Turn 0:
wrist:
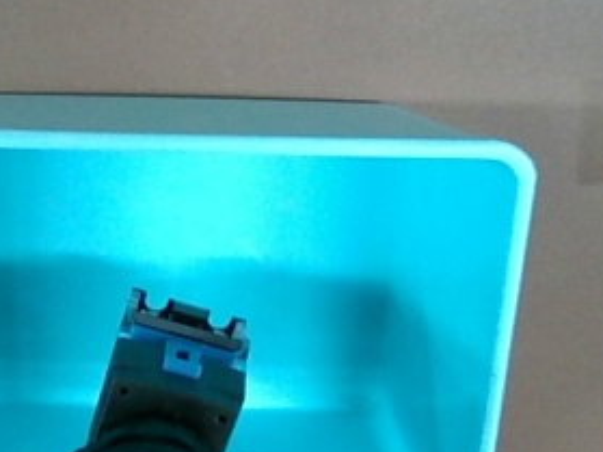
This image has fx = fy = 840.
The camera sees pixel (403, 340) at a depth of 230 mm.
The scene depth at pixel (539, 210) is 239 mm.
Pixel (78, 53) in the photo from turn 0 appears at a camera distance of 208 mm.
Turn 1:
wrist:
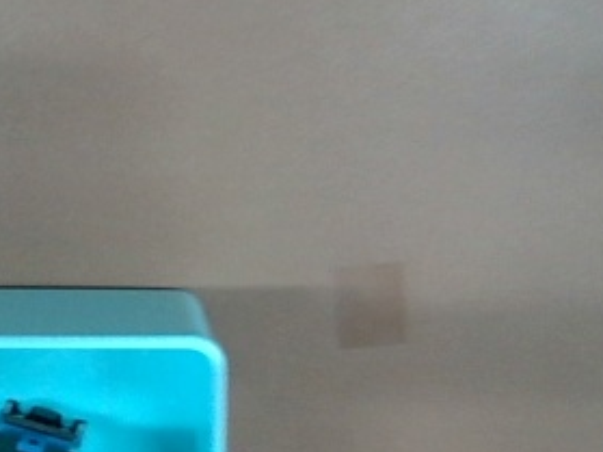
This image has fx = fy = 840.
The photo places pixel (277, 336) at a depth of 289 mm.
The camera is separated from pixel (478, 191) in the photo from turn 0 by 178 mm.
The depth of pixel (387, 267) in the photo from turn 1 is 289 mm.
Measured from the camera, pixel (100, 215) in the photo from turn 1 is 273 mm away.
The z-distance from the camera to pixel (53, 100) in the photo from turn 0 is 198 mm.
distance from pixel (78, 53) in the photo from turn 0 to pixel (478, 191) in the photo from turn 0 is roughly 105 mm
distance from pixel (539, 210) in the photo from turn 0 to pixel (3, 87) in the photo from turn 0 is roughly 148 mm
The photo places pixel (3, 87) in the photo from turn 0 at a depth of 209 mm.
